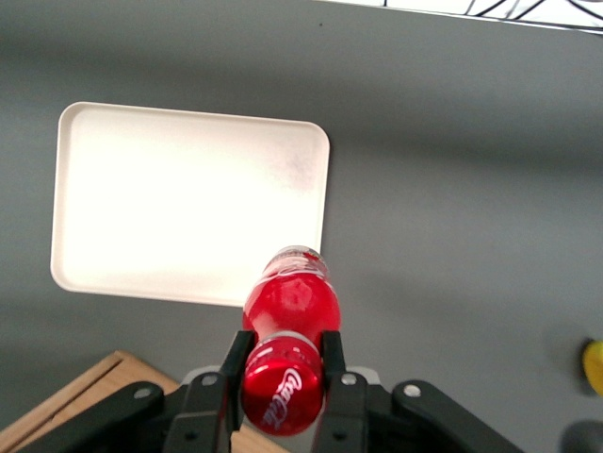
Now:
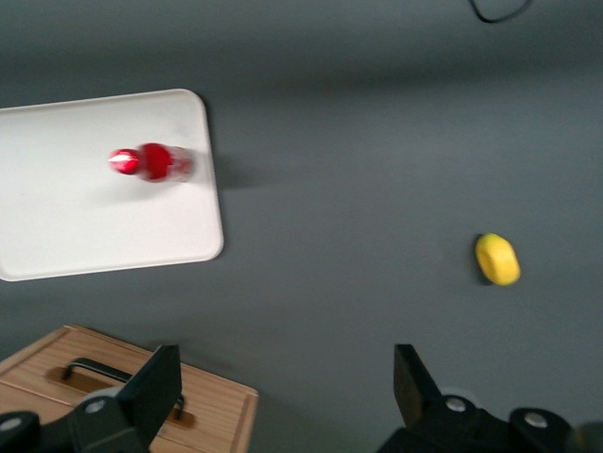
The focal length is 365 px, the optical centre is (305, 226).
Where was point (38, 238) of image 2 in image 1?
[112, 248]
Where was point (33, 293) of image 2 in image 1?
[90, 307]
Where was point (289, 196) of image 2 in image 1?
[397, 258]
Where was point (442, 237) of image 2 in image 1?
[548, 333]
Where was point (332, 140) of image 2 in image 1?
[454, 207]
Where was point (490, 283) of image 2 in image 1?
[593, 394]
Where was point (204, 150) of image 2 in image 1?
[318, 191]
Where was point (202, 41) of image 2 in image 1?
[341, 79]
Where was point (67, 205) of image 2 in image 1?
[154, 218]
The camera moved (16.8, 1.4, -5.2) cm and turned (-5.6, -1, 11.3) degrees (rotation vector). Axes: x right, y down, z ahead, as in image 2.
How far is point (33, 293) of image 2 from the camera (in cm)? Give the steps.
In image 1: (90, 307)
Lens distortion: small
Corrected for the turn = (90, 307) rotated by (5.6, 1, -11.3) degrees = (119, 308)
Shift in x = 119 − 33 = 86 px
Pixels from centre = 119 − 305 = -186 px
Depth = (focal length × move right − pixels from centre × move ahead) ÷ shift = (365 × 16.8 − (-186) × (-5.2)) ÷ 86 = (6132 − 967.2) ÷ 86 = 5164.8 ÷ 86 = 60.1 cm
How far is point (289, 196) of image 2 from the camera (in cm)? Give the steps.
In image 1: (397, 258)
Lens distortion: small
Corrected for the turn = (397, 258) rotated by (5.6, 1, -11.3) degrees = (405, 203)
Shift in x = 405 − 289 = 116 px
Pixels from centre = 405 − 305 = 100 px
Depth = (focal length × move right − pixels from centre × move ahead) ÷ shift = (365 × 16.8 − 100 × (-5.2)) ÷ 116 = (6132 − (-520)) ÷ 116 = 6652 ÷ 116 = 57.3 cm
